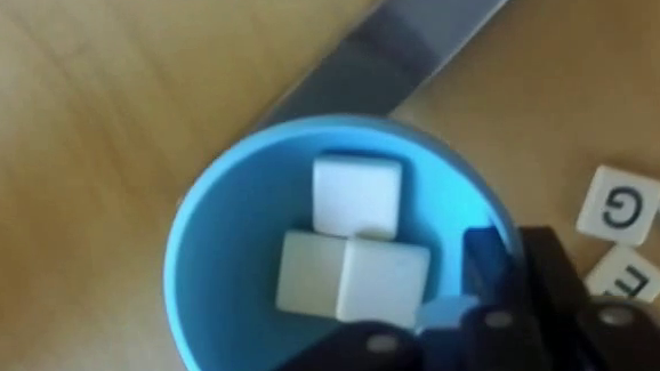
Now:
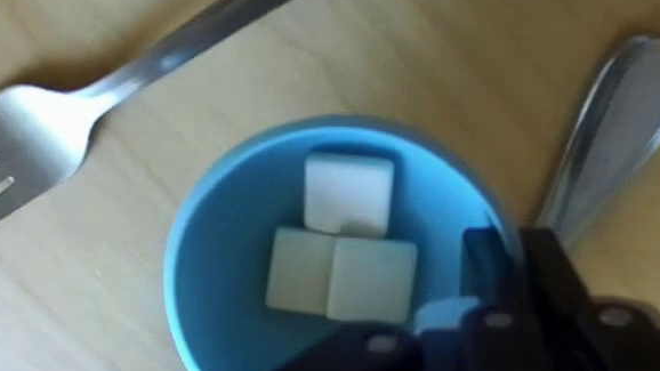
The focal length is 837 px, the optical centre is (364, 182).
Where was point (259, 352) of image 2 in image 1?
moved
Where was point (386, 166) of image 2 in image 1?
moved
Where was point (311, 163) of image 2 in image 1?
moved
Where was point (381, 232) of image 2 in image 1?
moved
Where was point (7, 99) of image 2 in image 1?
out of view
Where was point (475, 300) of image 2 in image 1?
on the gripper
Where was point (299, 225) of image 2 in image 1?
moved
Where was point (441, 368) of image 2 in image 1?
on the gripper
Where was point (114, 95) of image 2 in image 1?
out of view
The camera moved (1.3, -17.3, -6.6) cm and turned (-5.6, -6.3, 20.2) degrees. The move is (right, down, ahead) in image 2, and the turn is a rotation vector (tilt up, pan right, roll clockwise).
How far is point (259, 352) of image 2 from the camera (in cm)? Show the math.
Match in image 1: it moved, so can't triangulate
Depth: about 18.1 cm
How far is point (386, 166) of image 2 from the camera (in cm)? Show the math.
Match in image 1: it moved, so can't triangulate
Depth: about 17.8 cm
